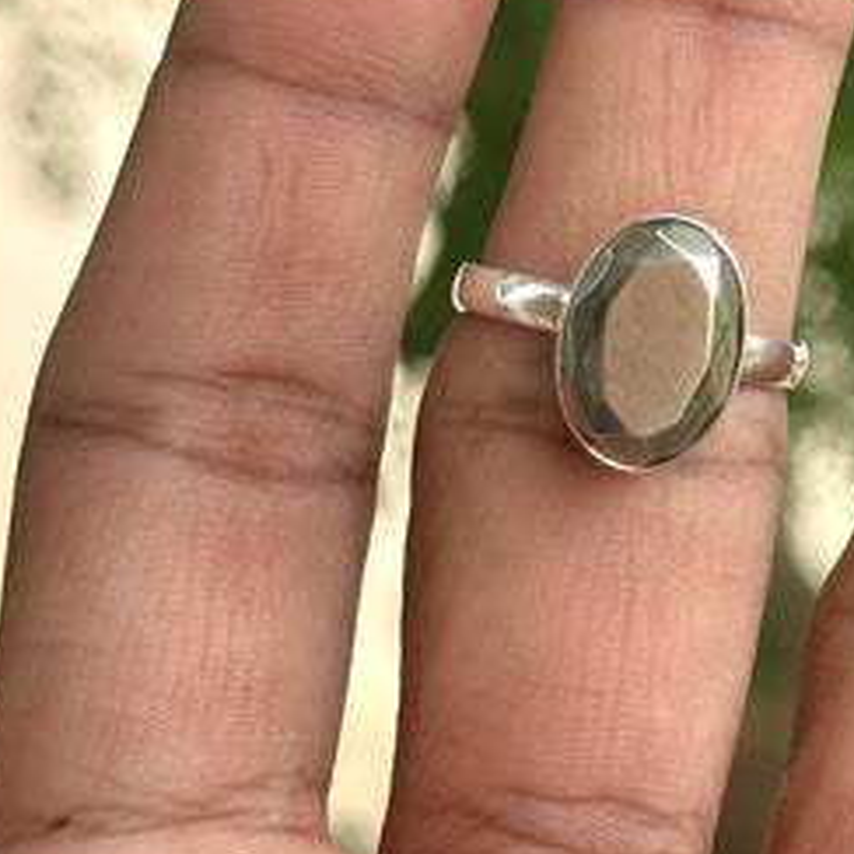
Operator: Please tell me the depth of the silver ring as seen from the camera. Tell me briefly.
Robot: Looks like 23.8 cm.
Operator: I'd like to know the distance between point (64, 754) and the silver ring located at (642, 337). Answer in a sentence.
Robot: They're about 4.1 cm apart.
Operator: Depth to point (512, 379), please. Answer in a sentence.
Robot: I'd estimate 24.3 cm.
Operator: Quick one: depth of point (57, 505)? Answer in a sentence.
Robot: Its depth is about 23.5 cm.
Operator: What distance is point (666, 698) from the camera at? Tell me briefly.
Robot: Close to 23.8 cm.
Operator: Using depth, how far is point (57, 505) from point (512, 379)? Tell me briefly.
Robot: roughly 2.8 cm
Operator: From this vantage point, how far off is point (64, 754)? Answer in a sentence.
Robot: I'd estimate 23.1 cm.
